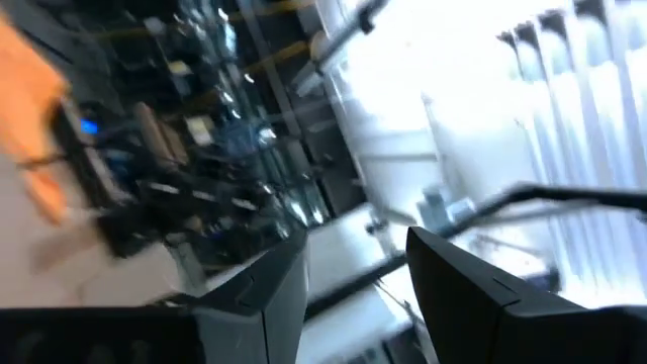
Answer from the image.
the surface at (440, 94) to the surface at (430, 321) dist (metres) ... 2.90
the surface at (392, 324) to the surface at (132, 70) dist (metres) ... 4.52
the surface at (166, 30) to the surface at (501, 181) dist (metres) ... 3.86
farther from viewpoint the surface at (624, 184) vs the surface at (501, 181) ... surface at (501, 181)
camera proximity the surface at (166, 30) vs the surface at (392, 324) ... surface at (166, 30)
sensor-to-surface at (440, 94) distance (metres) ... 2.72
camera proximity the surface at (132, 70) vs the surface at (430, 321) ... surface at (430, 321)
